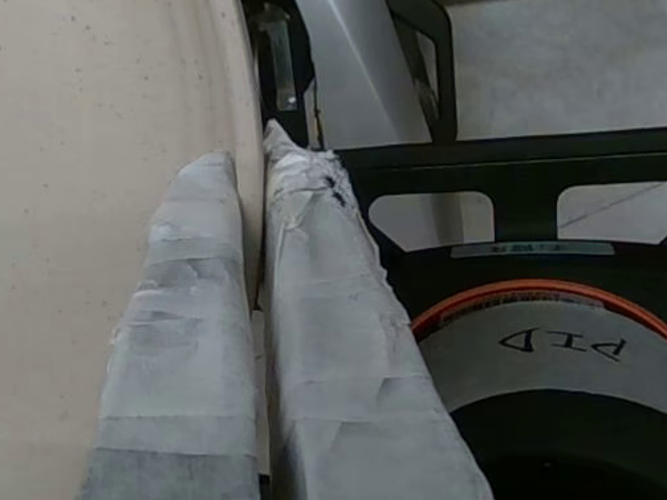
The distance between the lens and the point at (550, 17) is 107 centimeters.
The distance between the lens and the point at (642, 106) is 109 centimeters.
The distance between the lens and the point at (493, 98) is 112 centimeters.
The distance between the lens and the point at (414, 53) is 91 centimeters.
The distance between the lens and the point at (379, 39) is 88 centimeters.
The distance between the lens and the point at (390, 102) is 89 centimeters.
